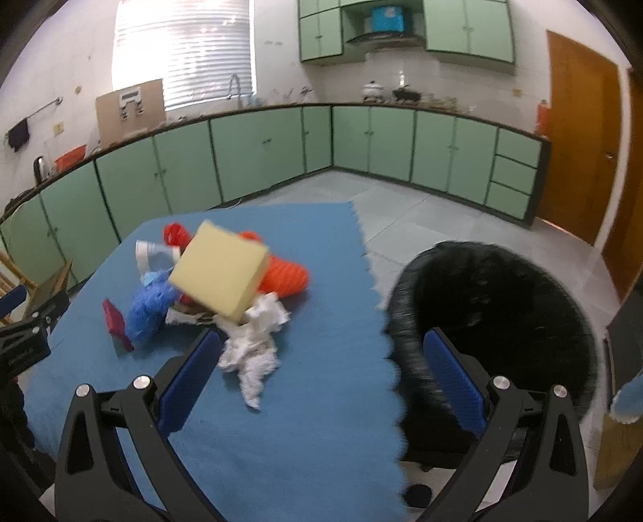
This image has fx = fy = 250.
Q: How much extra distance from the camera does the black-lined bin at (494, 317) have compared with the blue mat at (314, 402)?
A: 16.9 centimeters
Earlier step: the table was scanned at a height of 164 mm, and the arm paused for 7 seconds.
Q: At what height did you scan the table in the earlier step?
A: 164 mm
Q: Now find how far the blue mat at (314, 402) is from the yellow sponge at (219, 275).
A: 15.2 centimeters
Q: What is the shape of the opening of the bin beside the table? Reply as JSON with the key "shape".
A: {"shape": "round"}
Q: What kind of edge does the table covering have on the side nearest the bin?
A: A wavy, scalloped edge
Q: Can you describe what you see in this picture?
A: Two gripper arms reach toward a blue-covered table holding a pile of assorted items, with a black-lined bin beside it in a kitchen with green cabinets.
